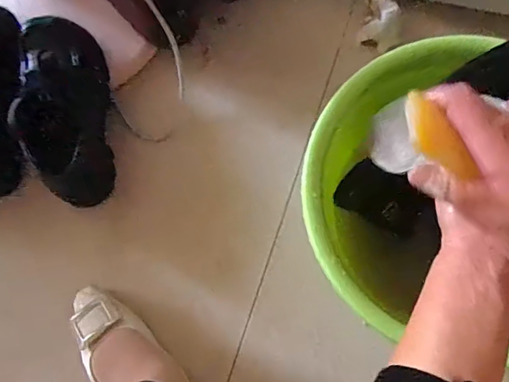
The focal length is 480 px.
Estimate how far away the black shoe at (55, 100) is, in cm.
62.8
